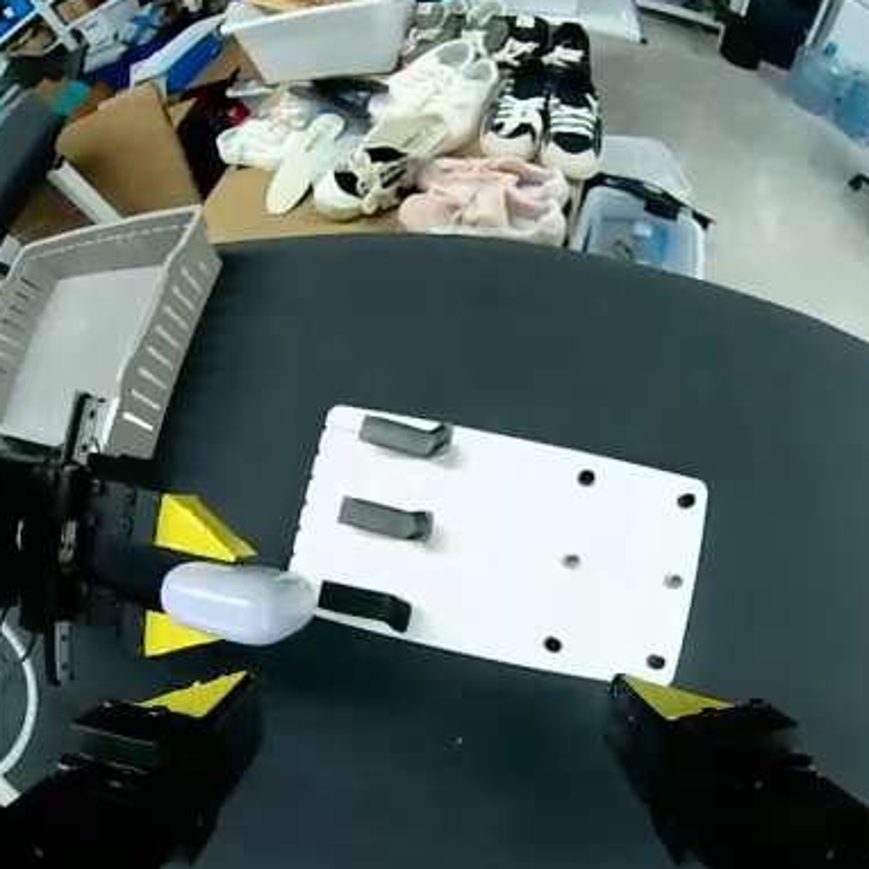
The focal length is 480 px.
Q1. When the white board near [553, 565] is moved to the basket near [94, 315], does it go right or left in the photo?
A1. Left.

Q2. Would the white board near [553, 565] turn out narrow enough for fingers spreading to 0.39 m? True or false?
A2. True.

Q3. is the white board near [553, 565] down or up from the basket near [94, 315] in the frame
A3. Down.

